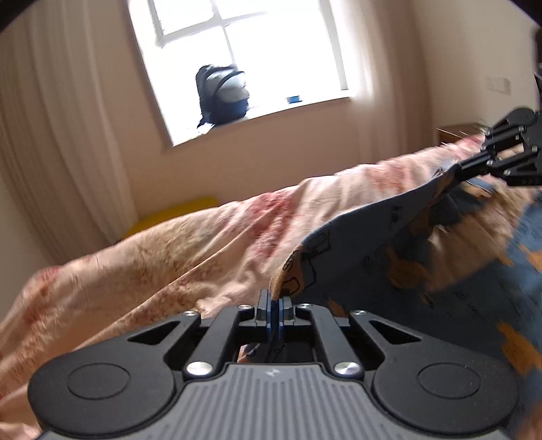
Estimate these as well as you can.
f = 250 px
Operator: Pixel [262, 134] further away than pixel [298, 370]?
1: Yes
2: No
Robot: 1
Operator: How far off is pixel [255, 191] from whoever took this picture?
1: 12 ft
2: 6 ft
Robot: 2
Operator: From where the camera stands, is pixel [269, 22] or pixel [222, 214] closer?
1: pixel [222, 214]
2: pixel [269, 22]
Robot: 1
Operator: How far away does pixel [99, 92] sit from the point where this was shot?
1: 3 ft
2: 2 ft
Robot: 1
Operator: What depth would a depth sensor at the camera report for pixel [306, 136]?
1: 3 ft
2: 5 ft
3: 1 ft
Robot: 2
